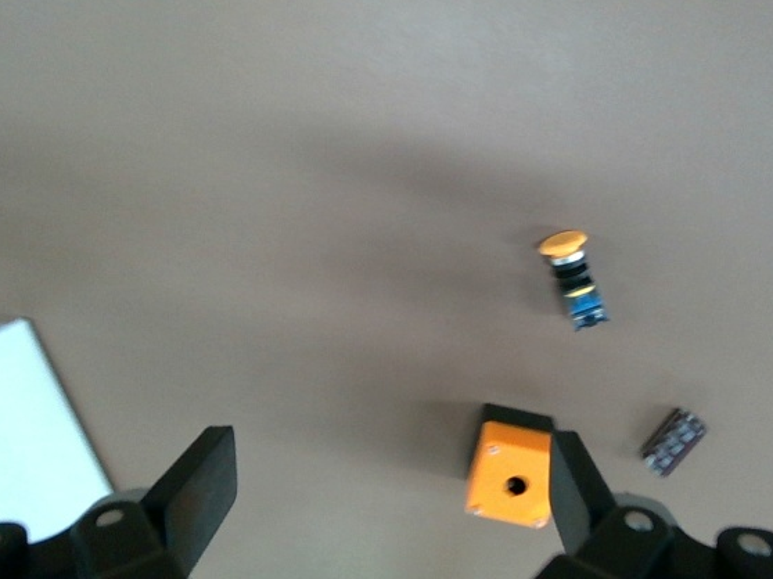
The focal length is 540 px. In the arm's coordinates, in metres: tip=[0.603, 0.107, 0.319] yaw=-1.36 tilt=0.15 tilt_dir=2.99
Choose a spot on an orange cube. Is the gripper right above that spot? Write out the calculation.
Orange cube: at (511, 468)
Going straight down, the gripper lands at: (435, 226)
Offset right in the picture ≈ 0.067 m
Offset up in the picture ≈ -0.204 m
Picture right, in the arm's axes = (cos(yaw), sin(yaw)) = (cos(-1.36), sin(-1.36)) = (0.209, -0.978)
Picture up, in the arm's axes = (-sin(yaw), cos(yaw)) = (0.978, 0.209)
Move = offset right × picture right + offset up × picture up = 0.067 × (0.209, -0.978) + (-0.204) × (0.978, 0.209) = (-0.186, -0.108) m
Goal = tip + move = (0.603, 0.107) + (-0.186, -0.108) = (0.417, -0.001) m
Length of the move = √((-0.186)² + (-0.108)²) = 0.215 m
Lined up (within 0.02 m)? 0.215 ≥ 0.02, so no
